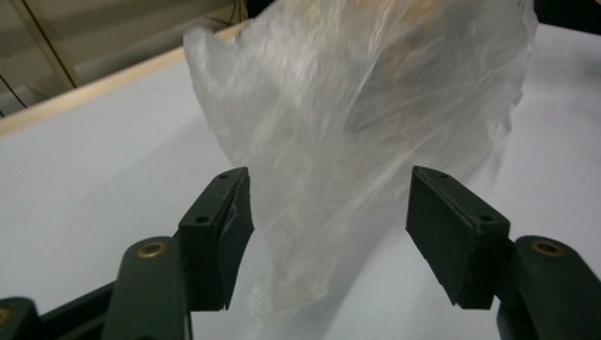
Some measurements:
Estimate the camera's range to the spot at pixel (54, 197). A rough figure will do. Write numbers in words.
Nine inches.
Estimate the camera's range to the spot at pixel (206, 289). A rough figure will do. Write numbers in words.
Three inches.
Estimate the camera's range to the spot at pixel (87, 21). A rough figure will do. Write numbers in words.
Forty-nine inches.
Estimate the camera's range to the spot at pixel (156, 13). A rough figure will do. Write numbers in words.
Fifty-eight inches.
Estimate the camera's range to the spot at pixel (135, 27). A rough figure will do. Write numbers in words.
Fifty-six inches.
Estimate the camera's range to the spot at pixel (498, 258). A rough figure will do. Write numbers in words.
Three inches.
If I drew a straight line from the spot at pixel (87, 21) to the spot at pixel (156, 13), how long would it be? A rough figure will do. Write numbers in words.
Thirteen inches.
